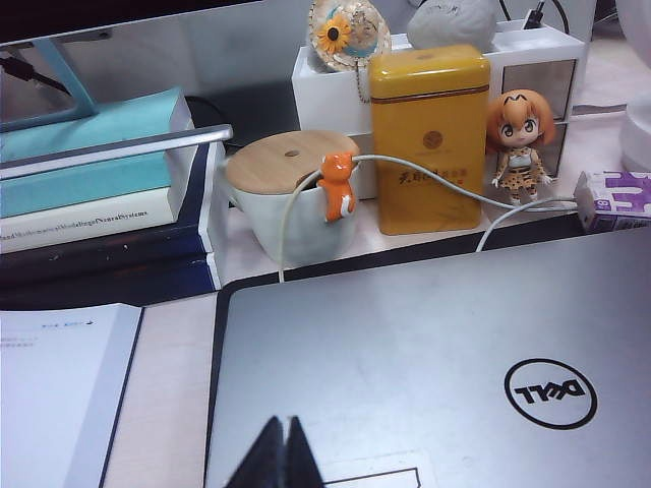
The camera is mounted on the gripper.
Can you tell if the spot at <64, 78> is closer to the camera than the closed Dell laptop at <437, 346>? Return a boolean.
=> False
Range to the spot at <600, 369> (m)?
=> 0.226
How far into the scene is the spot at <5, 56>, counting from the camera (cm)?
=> 41.5
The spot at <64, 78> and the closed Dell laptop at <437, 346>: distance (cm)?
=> 38.5
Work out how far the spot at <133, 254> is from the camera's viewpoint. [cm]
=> 34.1
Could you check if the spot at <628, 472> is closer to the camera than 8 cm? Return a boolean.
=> False
